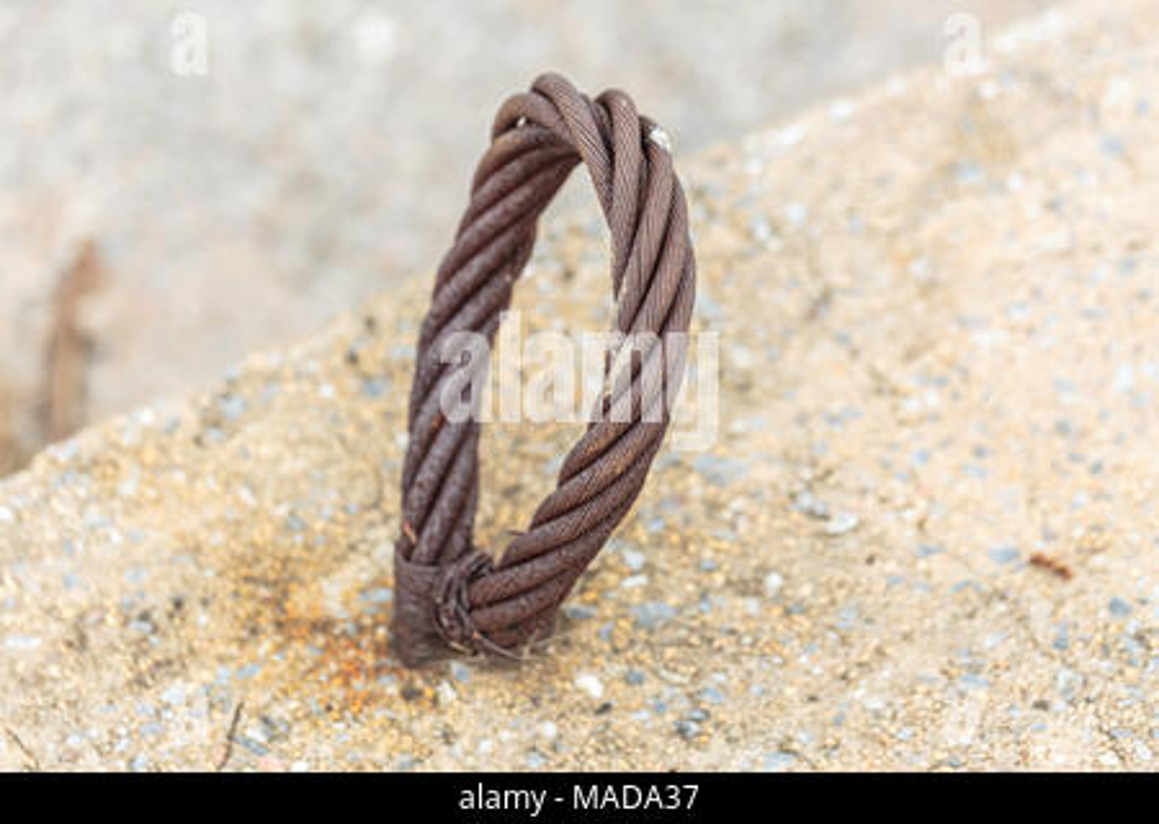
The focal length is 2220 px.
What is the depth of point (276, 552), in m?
0.790
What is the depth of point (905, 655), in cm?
73.9
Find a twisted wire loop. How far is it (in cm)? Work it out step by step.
Location: (624, 405)
Opposite edges: (470, 647), (614, 91)
Apparent span = sqrt((614 - 470)**2 + (647 - 91)**2) = 574 px
True span ~ 18.0 cm
Distance from the camera = focal length * true span / apparent span = 2220 * 18.0 / 574 = 69.6 cm
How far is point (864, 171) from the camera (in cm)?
90.4
